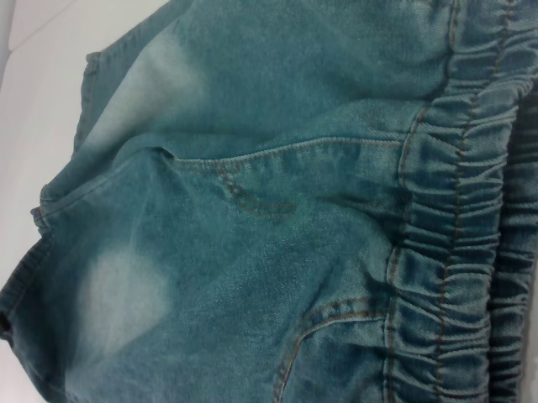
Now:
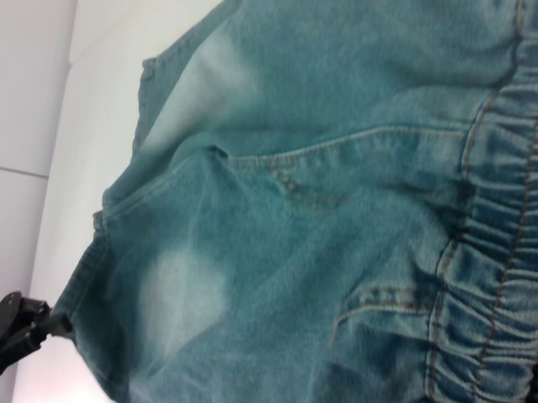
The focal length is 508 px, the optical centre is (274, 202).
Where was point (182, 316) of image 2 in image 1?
[123, 318]
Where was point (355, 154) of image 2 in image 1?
[297, 161]
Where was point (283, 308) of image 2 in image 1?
[225, 311]
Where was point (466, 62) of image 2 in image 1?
[403, 78]
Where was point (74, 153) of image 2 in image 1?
[12, 146]
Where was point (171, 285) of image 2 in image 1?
[111, 286]
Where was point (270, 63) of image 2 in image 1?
[217, 66]
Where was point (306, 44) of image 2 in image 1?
[253, 50]
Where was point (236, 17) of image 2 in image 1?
[184, 18]
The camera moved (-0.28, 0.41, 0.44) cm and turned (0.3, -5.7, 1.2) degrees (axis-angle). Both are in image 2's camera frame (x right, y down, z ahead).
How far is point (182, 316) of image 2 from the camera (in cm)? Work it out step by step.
Match in image 1: (123, 318)
Lens distortion: small
With the camera's turn undone = (123, 318) rotated by (-0.3, 5.7, -1.2) degrees = (179, 321)
Disparity in y = 321 - 316 = 5 px, too small to triangulate
Estimated depth: about 41.2 cm
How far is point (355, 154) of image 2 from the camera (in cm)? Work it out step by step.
Match in image 1: (297, 161)
Lens distortion: small
With the camera's turn undone = (297, 161) rotated by (-0.3, 5.7, -1.2) degrees = (347, 162)
Disparity in x = 347 - 355 = -8 px, too small to triangulate
Estimated depth: about 27.6 cm
